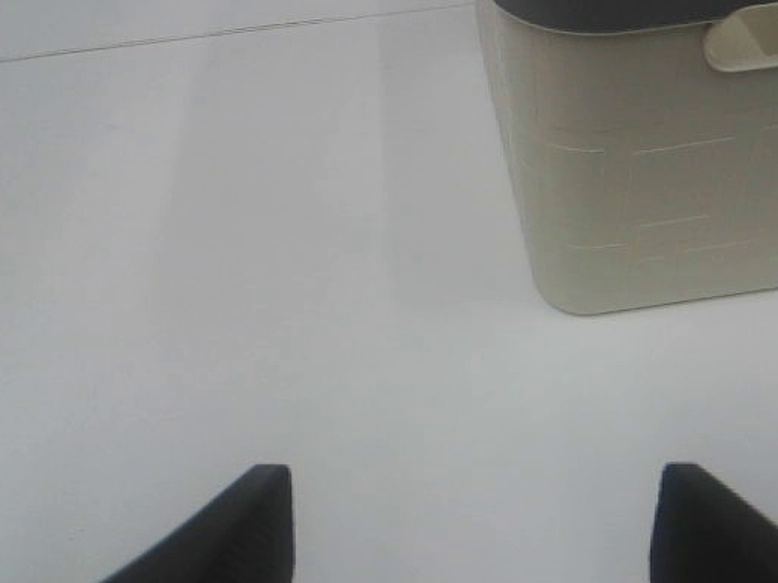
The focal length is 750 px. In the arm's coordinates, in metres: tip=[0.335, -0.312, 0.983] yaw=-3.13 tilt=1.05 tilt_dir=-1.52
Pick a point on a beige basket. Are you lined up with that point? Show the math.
Beige basket: pixel (712, 155)
Going straight down, the gripper lands: below the picture
Gap right in the picture ≈ 0.107 m
Gap up in the picture ≈ 0.221 m
Picture right, in the arm's axes = (cos(yaw), sin(yaw)) = (cos(-3.13), sin(-3.13)) = (-1.000, -0.012)
Picture up, in the arm's axes = (-sin(yaw), cos(yaw)) = (0.012, -1.000)
Move = gap right × picture right + gap up × picture up = 0.107 × (-1.000, -0.012) + 0.221 × (0.012, -1.000) = (-0.104, -0.222) m
Target = tip + move = (0.335, -0.312) + (-0.104, -0.222) = (0.231, -0.534) m
Length of the move = √((-0.104)² + (-0.222)²) = 0.245 m
Lined up (within 0.02 m)? 0.245 ≥ 0.02, so no
